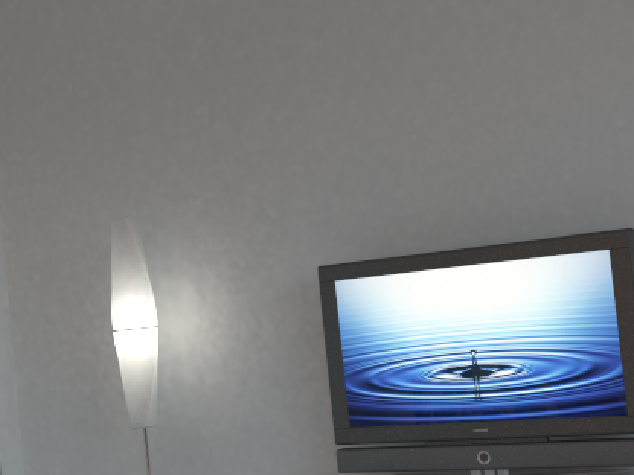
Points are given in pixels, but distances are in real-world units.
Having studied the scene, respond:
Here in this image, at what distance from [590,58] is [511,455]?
1.57 meters

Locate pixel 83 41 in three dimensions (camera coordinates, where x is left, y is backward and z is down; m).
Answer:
(1.16, -6.70, -0.97)

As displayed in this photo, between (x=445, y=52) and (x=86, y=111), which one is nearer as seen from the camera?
(x=445, y=52)

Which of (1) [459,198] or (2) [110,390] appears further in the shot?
(2) [110,390]

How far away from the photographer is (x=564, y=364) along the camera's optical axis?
200 inches

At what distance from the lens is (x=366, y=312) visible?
5.55 m

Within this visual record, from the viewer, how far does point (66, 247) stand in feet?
22.2

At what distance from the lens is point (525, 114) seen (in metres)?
5.43

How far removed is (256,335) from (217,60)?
1287 mm

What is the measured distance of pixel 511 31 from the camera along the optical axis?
5.46 metres

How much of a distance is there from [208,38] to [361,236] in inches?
48.7

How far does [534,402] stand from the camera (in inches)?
203

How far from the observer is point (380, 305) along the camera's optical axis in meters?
5.52

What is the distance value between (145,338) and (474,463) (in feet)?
5.41

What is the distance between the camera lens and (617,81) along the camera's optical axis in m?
5.22

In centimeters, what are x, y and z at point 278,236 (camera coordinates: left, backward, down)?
(18, -608, 0)

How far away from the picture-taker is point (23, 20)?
6.92 m

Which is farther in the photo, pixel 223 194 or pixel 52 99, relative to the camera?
pixel 52 99

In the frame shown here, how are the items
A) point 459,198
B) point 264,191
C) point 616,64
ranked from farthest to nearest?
1. point 264,191
2. point 459,198
3. point 616,64

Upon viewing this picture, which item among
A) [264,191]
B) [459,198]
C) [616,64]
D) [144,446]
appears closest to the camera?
[616,64]

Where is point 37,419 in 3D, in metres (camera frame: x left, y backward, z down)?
(1.43, -6.89, 0.93)

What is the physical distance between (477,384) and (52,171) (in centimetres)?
265

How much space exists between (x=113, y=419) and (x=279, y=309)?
3.74ft
